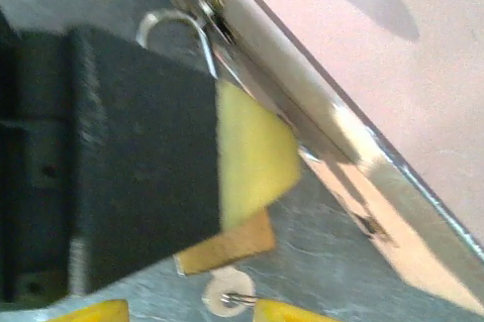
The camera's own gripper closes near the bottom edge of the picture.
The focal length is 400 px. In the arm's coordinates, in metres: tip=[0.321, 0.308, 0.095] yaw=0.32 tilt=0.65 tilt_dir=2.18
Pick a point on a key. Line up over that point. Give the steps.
Key: pixel (224, 292)
Going straight down, the gripper lands at: (229, 284)
Gap right in the picture ~ -0.002 m
Gap up in the picture ~ -0.003 m
Picture right, in the arm's axes = (cos(yaw), sin(yaw)) = (cos(0.32), sin(0.32)) = (0.949, 0.315)
Picture up, in the arm's axes = (-sin(yaw), cos(yaw)) = (-0.315, 0.949)
Move = gap right * picture right + gap up * picture up = -0.002 * (0.949, 0.315) + (-0.003) * (-0.315, 0.949) = (-0.001, -0.003) m
New position = tip + move = (0.321, 0.308) + (-0.001, -0.003) = (0.320, 0.305) m
Distance to move = sqrt((-0.001)**2 + (-0.003)**2) = 0.003 m
Lined up already (within 0.02 m)? 0.003 < 0.02, so yes
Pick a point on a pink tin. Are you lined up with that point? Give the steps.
Pink tin: pixel (389, 54)
Going straight down, the gripper lands at: (229, 284)
Gap right in the picture ~ 0.044 m
Gap up in the picture ~ 0.057 m
Picture right, in the arm's axes = (cos(yaw), sin(yaw)) = (cos(0.32), sin(0.32)) = (0.949, 0.315)
Picture up, in the arm's axes = (-sin(yaw), cos(yaw)) = (-0.315, 0.949)
Move = gap right * picture right + gap up * picture up = 0.044 * (0.949, 0.315) + 0.057 * (-0.315, 0.949) = (0.024, 0.068) m
New position = tip + move = (0.321, 0.308) + (0.024, 0.068) = (0.345, 0.376) m
Distance to move = sqrt(0.024**2 + 0.068**2) = 0.072 m
Lined up (within 0.02 m)? 0.072 >= 0.02, so no
